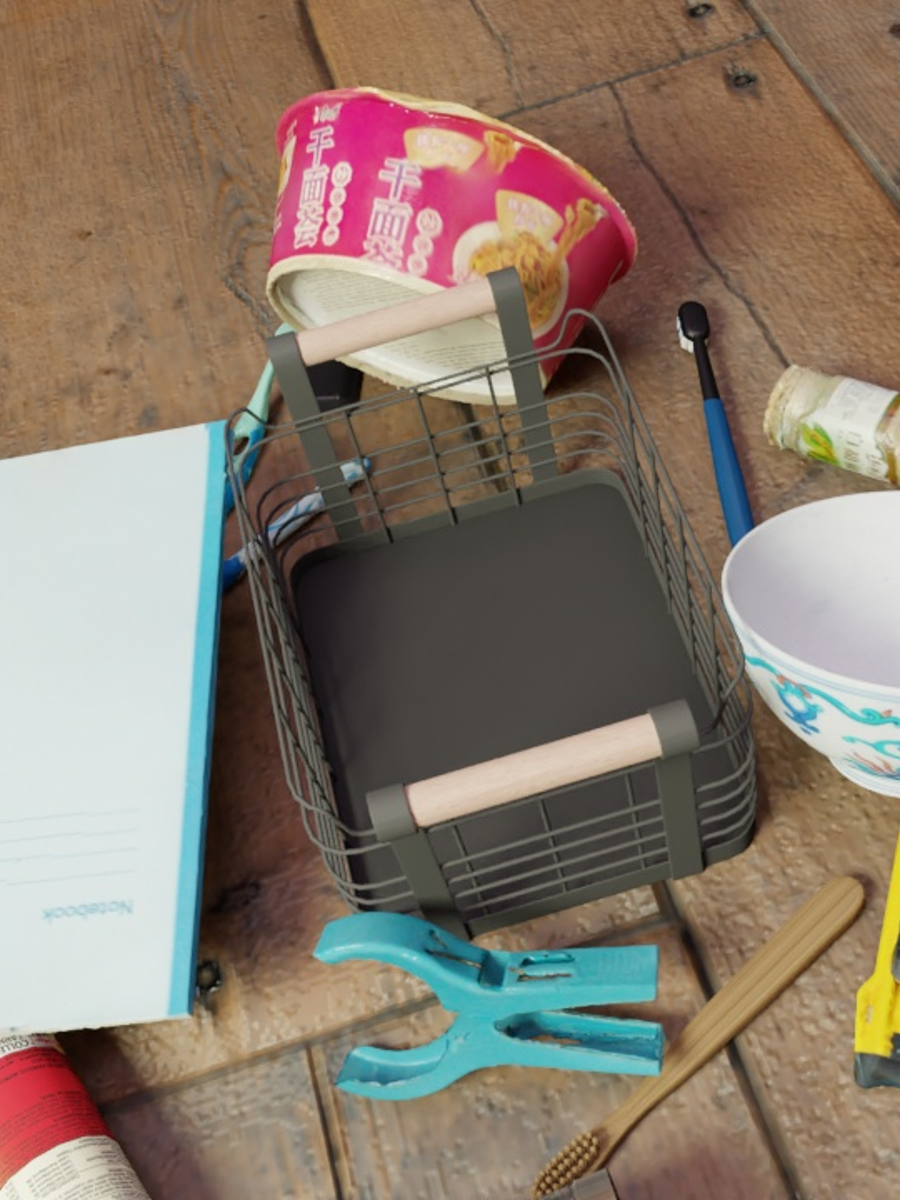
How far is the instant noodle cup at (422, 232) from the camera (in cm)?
71.2
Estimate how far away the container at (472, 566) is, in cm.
60.4
